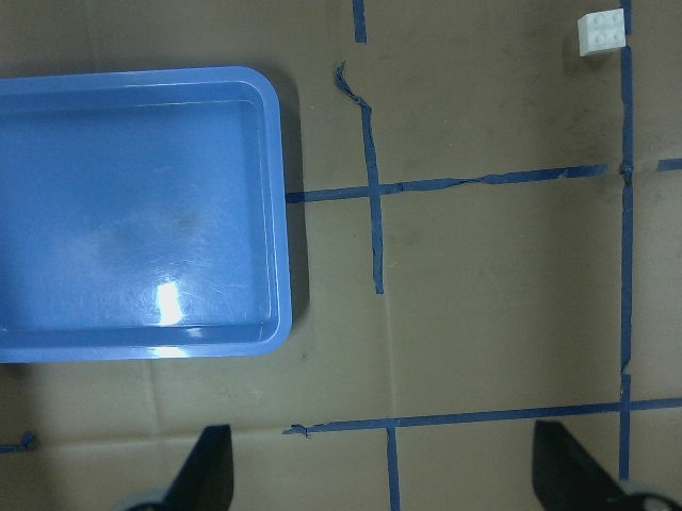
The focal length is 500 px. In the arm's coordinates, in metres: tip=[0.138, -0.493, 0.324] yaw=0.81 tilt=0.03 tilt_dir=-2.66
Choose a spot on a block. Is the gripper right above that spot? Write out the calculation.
Block: pixel (600, 29)
Going straight down, the gripper lands at: (367, 280)
Gap right in the picture ≈ 0.204 m
Gap up in the picture ≈ 0.222 m
Picture right, in the arm's axes = (cos(yaw), sin(yaw)) = (cos(0.81), sin(0.81)) = (0.689, 0.724)
Picture up, in the arm's axes = (-sin(yaw), cos(yaw)) = (-0.724, 0.689)
Move = gap right * picture right + gap up * picture up = 0.204 * (0.689, 0.724) + 0.222 * (-0.724, 0.689) = (-0.020, 0.301) m
New position = tip + move = (0.138, -0.493) + (-0.020, 0.301) = (0.118, -0.192) m
Length of the move = sqrt((-0.020)^2 + 0.301^2) = 0.302 m
Lined up (within 0.02 m)? 0.302 >= 0.02, so no
